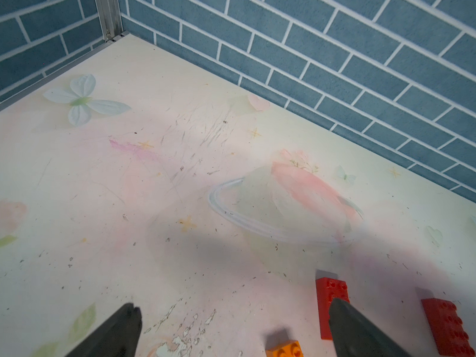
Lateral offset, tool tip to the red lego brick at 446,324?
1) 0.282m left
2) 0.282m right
2
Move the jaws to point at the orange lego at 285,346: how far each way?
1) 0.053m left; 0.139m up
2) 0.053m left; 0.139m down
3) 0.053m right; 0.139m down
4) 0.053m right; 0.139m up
3
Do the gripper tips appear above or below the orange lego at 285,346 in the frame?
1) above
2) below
1
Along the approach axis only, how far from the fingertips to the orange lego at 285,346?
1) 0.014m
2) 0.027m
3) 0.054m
3
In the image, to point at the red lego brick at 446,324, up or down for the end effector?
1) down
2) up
1
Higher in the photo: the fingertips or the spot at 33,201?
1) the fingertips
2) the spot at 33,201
2
